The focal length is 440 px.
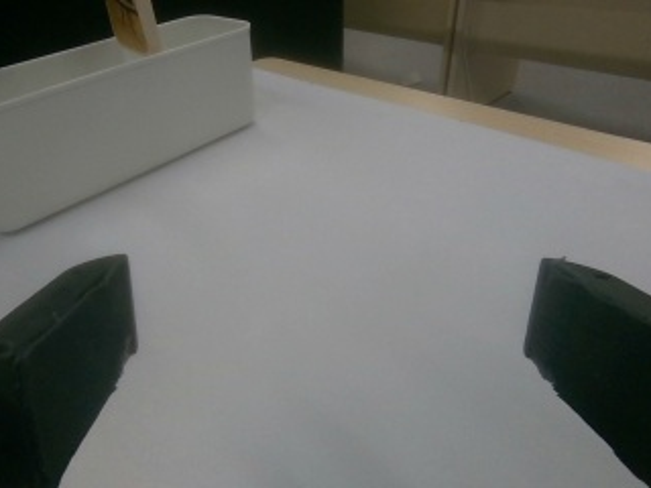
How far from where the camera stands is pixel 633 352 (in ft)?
0.235

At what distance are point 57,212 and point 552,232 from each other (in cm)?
36.8

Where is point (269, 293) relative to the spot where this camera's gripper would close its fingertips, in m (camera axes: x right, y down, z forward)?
(-0.033, 0.024, 0.153)

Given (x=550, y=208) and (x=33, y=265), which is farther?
(x=550, y=208)

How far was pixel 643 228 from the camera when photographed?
0.302 metres

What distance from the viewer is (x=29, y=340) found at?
0.057 metres

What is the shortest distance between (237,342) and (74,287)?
0.173 meters

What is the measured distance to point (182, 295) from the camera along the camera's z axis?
26.7 centimetres

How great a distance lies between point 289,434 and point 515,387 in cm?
10.8

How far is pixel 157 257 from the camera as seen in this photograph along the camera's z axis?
29.6cm

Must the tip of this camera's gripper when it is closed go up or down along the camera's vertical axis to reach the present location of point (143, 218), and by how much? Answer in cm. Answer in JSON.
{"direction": "up", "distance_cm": 2.6}

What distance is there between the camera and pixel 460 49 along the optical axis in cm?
175.1

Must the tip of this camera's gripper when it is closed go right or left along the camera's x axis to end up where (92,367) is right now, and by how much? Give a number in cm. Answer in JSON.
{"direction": "left", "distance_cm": 3.8}

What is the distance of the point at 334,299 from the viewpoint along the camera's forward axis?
0.856ft

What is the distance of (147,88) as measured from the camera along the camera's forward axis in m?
0.347

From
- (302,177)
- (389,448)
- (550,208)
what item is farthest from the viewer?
(302,177)

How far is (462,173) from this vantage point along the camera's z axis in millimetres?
365

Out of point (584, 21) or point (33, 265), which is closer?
point (33, 265)

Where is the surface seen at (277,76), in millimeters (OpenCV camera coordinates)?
(-62, -216, 564)

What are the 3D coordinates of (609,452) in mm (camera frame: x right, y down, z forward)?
(115, 85, 190)

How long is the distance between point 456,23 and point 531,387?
1778 mm

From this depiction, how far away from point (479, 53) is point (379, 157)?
62.80 inches

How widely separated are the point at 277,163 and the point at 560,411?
277 mm

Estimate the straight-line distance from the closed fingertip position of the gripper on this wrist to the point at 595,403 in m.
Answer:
0.061

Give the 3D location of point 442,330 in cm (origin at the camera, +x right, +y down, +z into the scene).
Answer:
(6.2, 4.6, 24.2)

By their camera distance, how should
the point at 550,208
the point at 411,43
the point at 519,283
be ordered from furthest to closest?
the point at 411,43 → the point at 550,208 → the point at 519,283
